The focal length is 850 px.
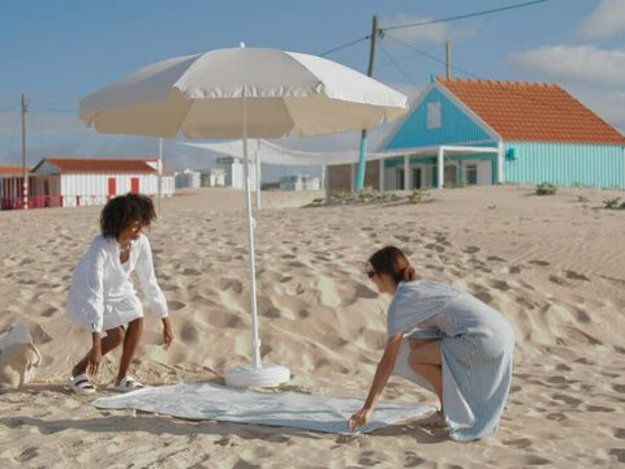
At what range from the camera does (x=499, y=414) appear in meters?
4.38

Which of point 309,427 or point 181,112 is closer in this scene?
point 309,427

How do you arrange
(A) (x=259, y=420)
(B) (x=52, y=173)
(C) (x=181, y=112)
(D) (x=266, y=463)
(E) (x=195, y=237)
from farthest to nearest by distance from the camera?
1. (B) (x=52, y=173)
2. (E) (x=195, y=237)
3. (C) (x=181, y=112)
4. (A) (x=259, y=420)
5. (D) (x=266, y=463)

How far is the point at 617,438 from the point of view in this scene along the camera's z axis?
14.6 ft

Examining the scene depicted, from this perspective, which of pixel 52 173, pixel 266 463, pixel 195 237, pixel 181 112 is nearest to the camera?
pixel 266 463

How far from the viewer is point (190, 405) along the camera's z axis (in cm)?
500

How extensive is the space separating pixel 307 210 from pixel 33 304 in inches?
370

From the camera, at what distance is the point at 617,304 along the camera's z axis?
309 inches

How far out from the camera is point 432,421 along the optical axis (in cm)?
463

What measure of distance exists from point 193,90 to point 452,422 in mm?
2299

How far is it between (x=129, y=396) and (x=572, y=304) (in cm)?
435

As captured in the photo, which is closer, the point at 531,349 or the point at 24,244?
the point at 531,349

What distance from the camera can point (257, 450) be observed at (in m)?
4.18

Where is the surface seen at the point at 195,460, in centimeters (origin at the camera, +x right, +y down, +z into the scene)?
(-55, 107, 402)

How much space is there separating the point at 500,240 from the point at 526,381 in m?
3.96

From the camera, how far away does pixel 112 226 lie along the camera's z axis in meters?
5.16

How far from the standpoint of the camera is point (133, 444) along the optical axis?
4238mm

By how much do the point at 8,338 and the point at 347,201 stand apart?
563 inches

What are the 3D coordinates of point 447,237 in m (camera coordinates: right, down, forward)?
(1.57, 0.04, 9.97)

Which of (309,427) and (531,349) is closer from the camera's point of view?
(309,427)

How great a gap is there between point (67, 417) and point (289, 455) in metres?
1.39

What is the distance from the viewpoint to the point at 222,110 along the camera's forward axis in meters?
6.70

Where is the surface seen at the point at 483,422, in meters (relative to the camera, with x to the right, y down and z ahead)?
(0.87, 0.95, 4.35)
